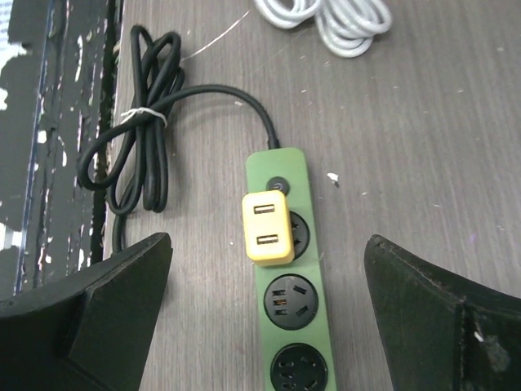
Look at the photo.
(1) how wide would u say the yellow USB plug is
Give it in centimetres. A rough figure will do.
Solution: It's about 3 cm across.
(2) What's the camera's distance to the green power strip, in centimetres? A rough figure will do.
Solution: 26 cm.
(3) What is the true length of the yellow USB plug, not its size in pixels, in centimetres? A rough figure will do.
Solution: Somewhere around 4 cm.
